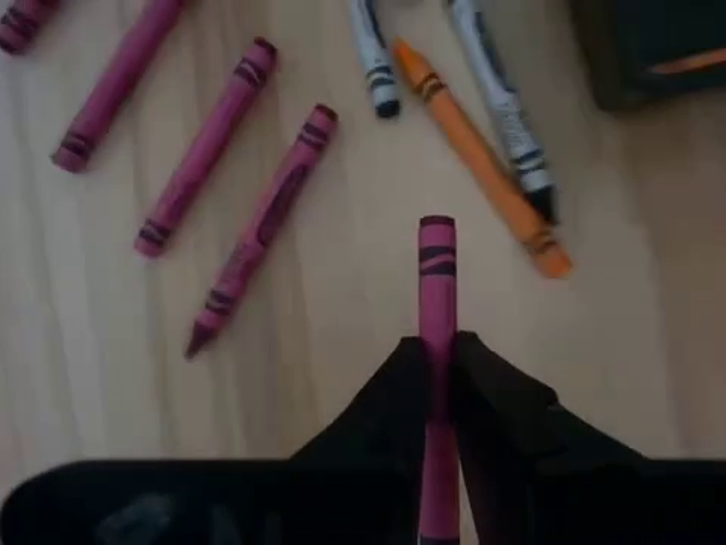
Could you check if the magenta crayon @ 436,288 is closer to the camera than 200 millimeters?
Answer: Yes
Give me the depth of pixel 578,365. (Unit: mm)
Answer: Maybe 150 millimeters.
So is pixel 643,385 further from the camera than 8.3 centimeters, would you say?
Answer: Yes
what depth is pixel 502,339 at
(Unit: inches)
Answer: I'd say 6.1 inches.
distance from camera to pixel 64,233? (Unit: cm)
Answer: The depth is 17.3 centimeters.
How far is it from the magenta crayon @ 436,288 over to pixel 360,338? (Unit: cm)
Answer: It comes to 6.2 centimeters.
